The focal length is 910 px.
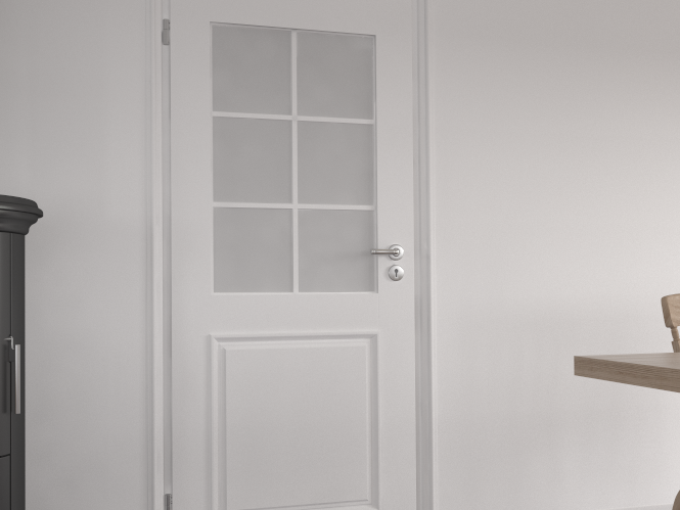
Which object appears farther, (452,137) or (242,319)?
(452,137)

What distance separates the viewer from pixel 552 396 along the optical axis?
3.47m

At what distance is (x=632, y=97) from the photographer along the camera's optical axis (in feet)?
11.9

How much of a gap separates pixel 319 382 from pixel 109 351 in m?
0.73

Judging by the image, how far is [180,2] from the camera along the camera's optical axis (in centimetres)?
316

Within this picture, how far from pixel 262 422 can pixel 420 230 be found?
2.97 ft

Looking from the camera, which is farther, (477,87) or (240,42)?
(477,87)

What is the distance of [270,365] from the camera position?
3.18 m

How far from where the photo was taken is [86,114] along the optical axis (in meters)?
3.05

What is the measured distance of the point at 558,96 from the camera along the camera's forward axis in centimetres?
353

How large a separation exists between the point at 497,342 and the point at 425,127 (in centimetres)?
86

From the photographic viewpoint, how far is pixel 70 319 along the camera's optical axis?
3012mm

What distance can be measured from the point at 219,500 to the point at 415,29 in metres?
1.85

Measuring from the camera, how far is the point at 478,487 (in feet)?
11.1

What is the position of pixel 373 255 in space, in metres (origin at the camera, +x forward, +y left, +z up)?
(3.32, -0.12, 0.00)

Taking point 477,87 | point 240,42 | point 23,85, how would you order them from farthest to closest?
point 477,87 → point 240,42 → point 23,85

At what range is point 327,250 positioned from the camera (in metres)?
3.28

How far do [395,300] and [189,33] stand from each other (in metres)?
1.19

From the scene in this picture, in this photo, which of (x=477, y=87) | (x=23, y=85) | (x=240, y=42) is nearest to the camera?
(x=23, y=85)

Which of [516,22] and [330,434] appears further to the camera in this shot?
[516,22]

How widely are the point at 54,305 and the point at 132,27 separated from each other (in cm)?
97

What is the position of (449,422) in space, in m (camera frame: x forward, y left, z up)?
(3.35, -0.41, -0.62)

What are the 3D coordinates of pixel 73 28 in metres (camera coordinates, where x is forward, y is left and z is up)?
(3.05, 0.88, 0.75)
